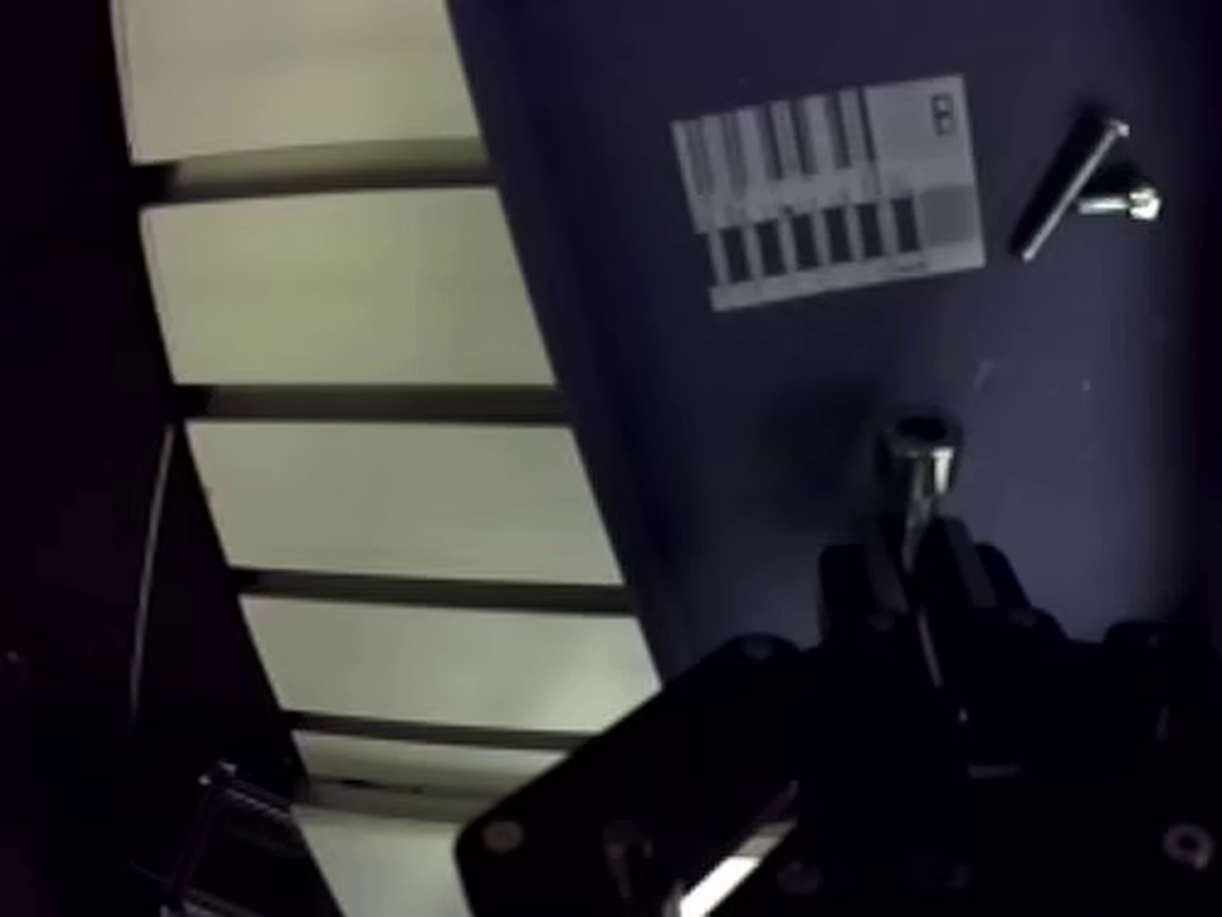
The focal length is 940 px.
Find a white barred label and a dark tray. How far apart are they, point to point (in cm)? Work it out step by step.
White barred label: pixel (825, 193), depth ≈ 15.7 cm
Dark tray: pixel (618, 367), depth ≈ 17.3 cm
Offset in the image plane ≈ 4.7 cm
Depth offset = 17.3 - 15.7 = 1.6 cm
Straight-line distance = √(offset in the image plane² + depth offset²) = √(4.7² + 1.6²) = 5.0 cm
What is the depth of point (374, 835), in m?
0.244
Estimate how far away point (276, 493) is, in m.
0.195
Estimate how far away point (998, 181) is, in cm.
15.6
